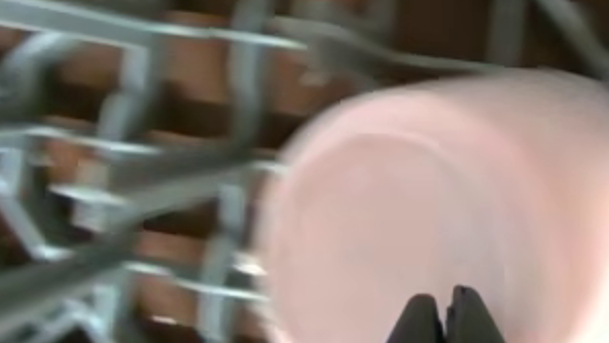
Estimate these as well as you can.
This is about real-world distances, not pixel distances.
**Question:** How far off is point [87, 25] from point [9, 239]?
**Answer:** The segment joining point [9, 239] and point [87, 25] has a length of 9 cm.

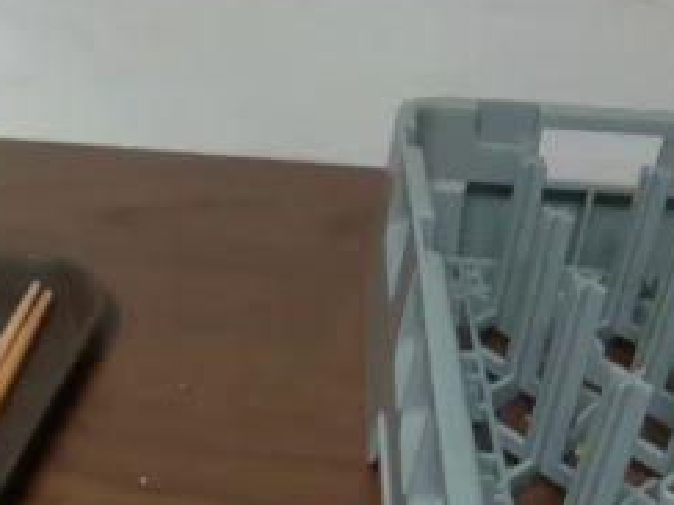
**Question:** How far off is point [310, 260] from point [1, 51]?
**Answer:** The segment joining point [1, 51] and point [310, 260] has a length of 27 cm.

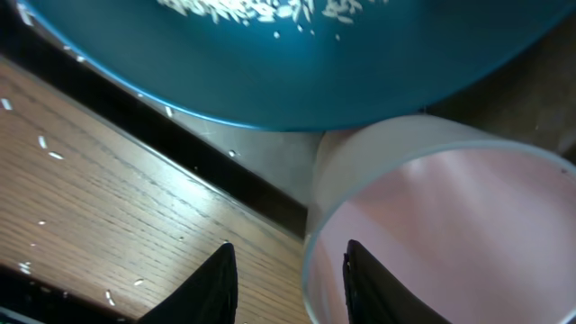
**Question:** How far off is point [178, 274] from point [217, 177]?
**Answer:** The segment joining point [217, 177] and point [178, 274] has a length of 8 cm.

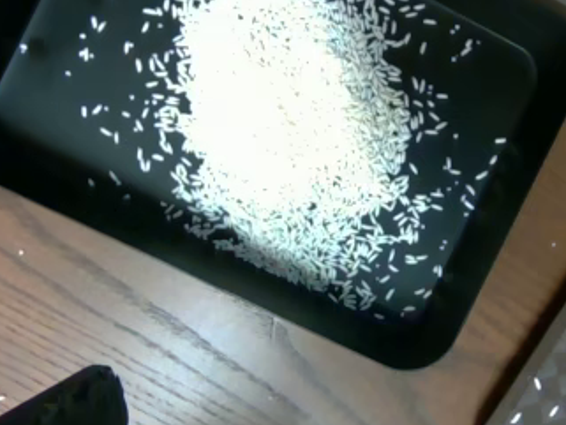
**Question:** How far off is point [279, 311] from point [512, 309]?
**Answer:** The segment joining point [512, 309] and point [279, 311] has a length of 13 cm.

